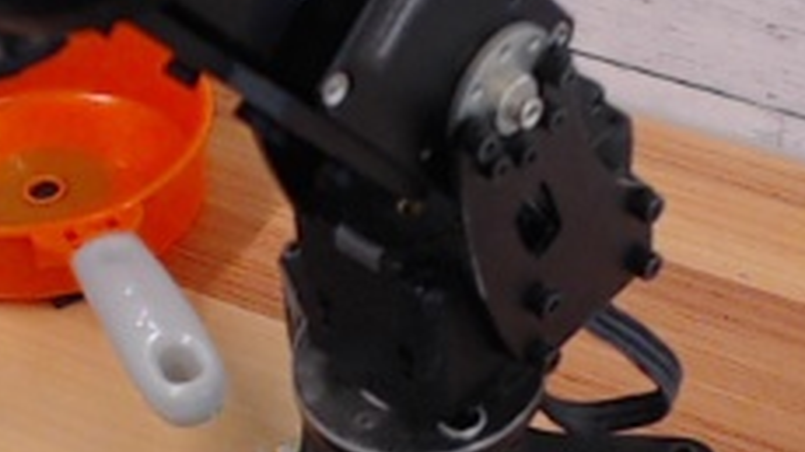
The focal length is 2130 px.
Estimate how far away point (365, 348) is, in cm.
31.5
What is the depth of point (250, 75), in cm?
23.1
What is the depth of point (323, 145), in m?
0.243
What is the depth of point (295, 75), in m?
0.237
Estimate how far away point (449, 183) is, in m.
0.268
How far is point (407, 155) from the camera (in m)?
0.257
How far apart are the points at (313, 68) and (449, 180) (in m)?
0.036
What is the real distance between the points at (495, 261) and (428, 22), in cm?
4.7
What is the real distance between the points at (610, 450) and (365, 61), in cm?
14.5
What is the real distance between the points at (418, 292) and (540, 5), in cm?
4.9
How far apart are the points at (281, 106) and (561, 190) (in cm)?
6.6
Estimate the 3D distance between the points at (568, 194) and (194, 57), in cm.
7.7
